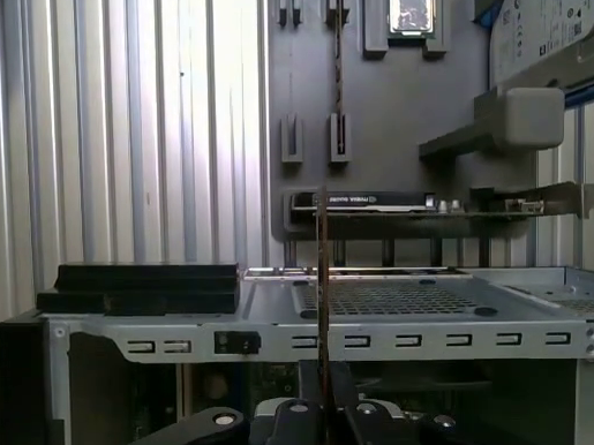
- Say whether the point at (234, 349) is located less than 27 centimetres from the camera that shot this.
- yes
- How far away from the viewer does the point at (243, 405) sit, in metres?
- Depth: 0.346 metres.
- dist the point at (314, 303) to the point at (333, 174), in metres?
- Around 0.145 metres.
